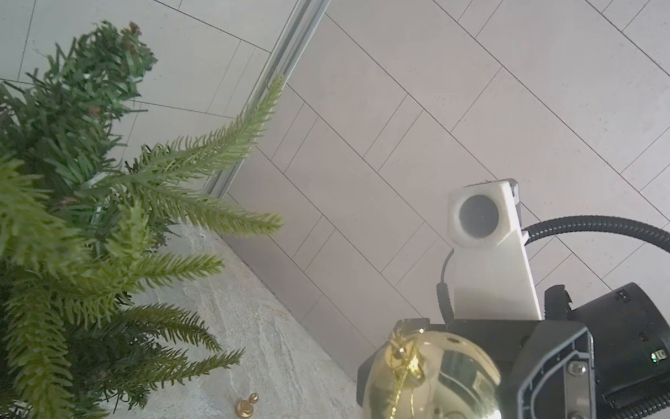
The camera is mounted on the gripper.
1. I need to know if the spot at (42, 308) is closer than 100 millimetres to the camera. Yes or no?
No
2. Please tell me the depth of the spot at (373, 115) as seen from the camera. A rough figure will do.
About 679 millimetres.
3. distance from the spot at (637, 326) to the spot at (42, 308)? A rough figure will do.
Estimated: 324 millimetres.
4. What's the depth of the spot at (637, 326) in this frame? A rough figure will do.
216 millimetres or so.
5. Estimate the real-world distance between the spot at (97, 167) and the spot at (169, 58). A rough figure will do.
Roughly 449 millimetres.
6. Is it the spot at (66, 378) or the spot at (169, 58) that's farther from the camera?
The spot at (169, 58) is the more distant one.
